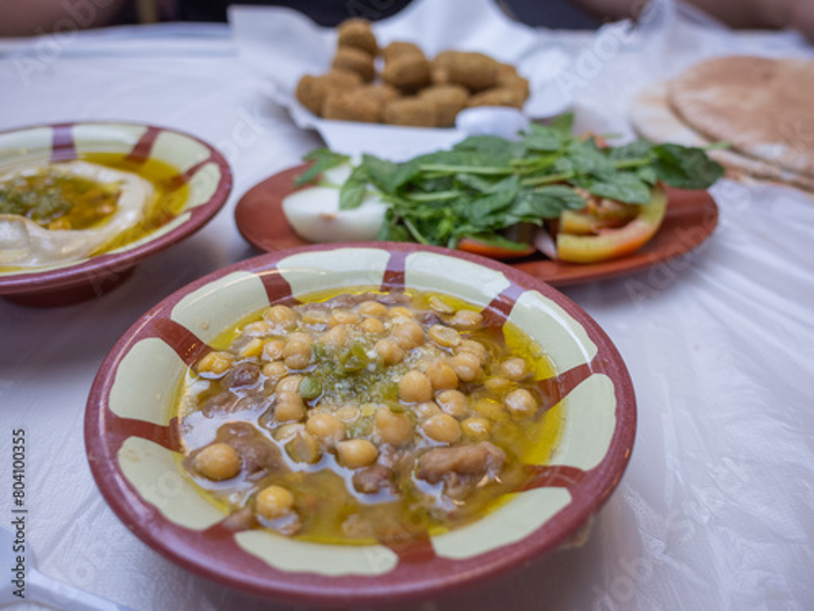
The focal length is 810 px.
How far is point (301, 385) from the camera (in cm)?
29.4
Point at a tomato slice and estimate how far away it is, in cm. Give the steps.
Pixel: (616, 235)
Edges: (557, 258), (666, 209)
Span in the image = √((666 - 557)² + (258 - 209)²) = 120 px
Actual span ≈ 5.7 cm
Depth = focal length × actual span / span in the image = 810 × 5.7 / 120 = 38.5 cm
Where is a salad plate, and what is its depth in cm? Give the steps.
Pixel: (665, 243)
Edges: (235, 217), (700, 243)
Span in the image = √((700 - 235)² + (243 - 217)²) = 466 px
Actual span ≈ 23.6 cm
Depth = focal length × actual span / span in the image = 810 × 23.6 / 466 = 41.0 cm
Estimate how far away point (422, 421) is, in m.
0.288
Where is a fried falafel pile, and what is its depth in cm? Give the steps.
Pixel: (406, 82)
Edges: (300, 80), (528, 87)
Span in the image = √((528 - 300)² + (87 - 80)²) = 228 px
Actual span ≈ 15.2 cm
Depth = focal length × actual span / span in the image = 810 × 15.2 / 228 = 54.0 cm
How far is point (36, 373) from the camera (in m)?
0.341
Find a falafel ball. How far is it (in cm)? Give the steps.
Pixel: (464, 70)
Edges: (432, 65), (497, 74)
Span in the image = √((497 - 432)² + (74 - 65)²) = 66 px
Actual span ≈ 4.4 cm
Depth = focal length × actual span / span in the image = 810 × 4.4 / 66 = 54.0 cm
